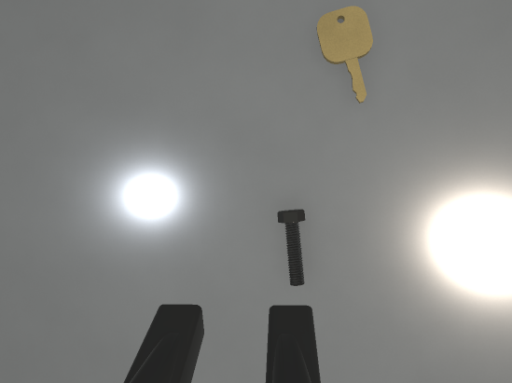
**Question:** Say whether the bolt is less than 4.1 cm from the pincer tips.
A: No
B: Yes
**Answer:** A

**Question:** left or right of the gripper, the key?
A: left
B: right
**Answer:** B

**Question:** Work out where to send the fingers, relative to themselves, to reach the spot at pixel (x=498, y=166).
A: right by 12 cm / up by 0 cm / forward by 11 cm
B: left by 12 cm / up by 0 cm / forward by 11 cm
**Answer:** A

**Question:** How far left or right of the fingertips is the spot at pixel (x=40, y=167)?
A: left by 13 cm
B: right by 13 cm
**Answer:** A

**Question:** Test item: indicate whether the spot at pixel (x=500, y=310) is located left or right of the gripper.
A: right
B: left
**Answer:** A

